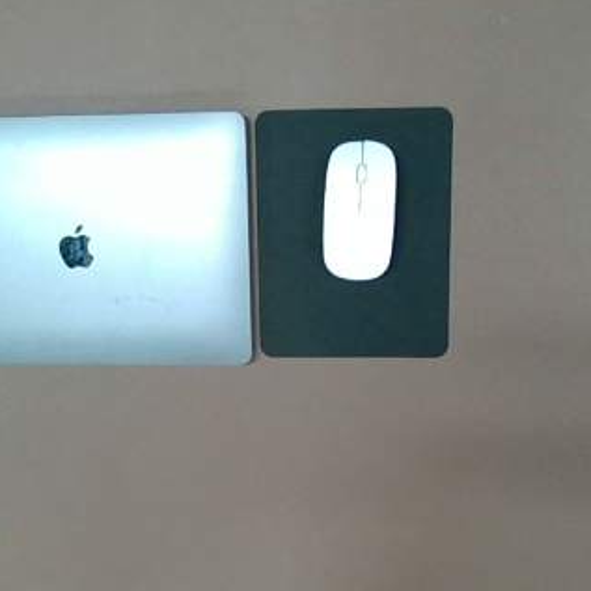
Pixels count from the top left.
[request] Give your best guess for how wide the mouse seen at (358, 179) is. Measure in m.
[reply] 0.057 metres.
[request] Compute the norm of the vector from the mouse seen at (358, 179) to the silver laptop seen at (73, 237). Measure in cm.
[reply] 25.1 centimetres.
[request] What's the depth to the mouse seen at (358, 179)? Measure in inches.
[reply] 23.5 inches.
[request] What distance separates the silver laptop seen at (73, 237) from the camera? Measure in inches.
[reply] 24.6 inches.
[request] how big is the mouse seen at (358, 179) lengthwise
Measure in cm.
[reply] 11.5 centimetres.
